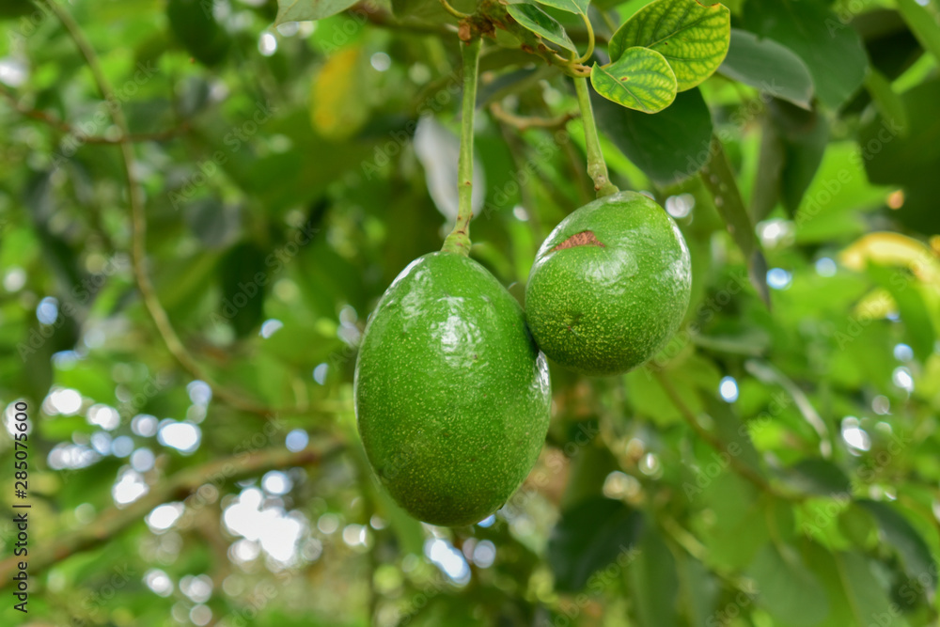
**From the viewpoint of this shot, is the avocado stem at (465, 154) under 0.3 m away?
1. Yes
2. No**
2

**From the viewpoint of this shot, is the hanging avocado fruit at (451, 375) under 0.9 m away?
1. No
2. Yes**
2

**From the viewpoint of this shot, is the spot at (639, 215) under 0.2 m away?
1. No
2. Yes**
1

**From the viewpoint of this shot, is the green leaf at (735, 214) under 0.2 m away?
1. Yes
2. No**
2

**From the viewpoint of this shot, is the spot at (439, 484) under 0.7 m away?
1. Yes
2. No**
1

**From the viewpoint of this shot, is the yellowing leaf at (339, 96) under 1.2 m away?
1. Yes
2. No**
1

